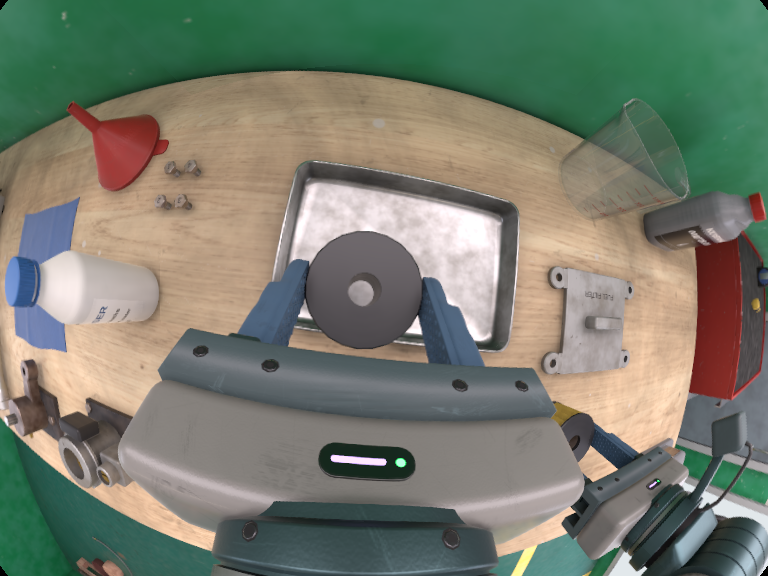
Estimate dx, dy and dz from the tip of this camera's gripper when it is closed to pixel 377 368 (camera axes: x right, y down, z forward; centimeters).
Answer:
(1.0, 2.4, -9.0)

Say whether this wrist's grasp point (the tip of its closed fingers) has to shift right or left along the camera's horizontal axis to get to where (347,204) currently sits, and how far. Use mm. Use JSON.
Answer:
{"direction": "left", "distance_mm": 24}

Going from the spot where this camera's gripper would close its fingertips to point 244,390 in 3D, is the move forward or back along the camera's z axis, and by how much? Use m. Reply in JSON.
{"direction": "back", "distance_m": 0.105}

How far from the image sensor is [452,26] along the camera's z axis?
199 millimetres

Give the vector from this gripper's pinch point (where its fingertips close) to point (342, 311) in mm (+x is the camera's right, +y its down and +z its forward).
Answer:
(-10, 15, -16)

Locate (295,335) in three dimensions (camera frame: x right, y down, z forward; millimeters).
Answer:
(-83, 45, 258)

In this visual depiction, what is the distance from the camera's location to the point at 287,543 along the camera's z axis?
0.092ft

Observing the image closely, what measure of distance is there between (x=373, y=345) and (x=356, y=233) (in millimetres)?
60

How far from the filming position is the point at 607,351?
29.4cm

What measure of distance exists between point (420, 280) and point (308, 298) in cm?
6.1

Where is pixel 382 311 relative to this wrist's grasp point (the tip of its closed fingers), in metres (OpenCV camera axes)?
(0.010, 0.015, -0.013)

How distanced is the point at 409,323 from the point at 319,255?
0.060 metres

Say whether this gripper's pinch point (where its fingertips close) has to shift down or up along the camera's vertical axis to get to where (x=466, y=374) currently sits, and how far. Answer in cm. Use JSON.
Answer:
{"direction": "down", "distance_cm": 2.7}

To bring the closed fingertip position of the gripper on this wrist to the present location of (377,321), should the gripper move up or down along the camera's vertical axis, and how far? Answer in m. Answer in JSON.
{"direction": "down", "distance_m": 0.020}

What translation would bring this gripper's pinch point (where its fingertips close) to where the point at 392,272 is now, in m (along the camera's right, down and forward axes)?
(0.016, -0.006, -0.011)

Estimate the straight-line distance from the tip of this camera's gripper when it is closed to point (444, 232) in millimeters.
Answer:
146

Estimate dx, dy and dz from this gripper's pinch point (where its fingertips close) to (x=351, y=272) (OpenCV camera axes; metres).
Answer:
(-0.006, -0.006, -0.014)

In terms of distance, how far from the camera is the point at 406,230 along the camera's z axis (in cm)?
27.4

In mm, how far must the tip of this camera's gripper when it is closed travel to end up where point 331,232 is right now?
120

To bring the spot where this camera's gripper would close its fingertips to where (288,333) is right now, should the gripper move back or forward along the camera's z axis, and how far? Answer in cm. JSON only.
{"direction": "back", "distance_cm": 4.6}
